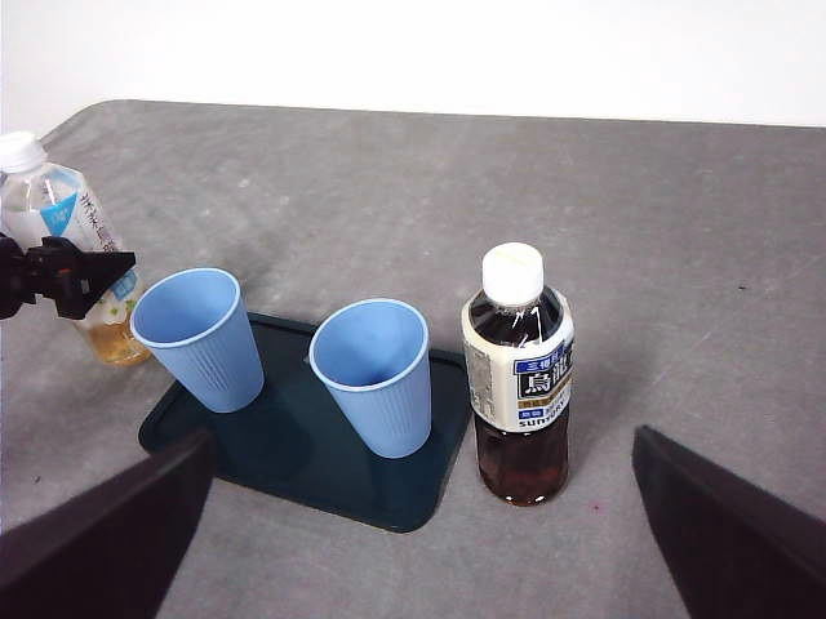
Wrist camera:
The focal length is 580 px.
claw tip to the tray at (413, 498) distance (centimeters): 32.4
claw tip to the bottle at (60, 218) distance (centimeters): 43.6
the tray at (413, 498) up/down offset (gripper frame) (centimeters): 21.3 down
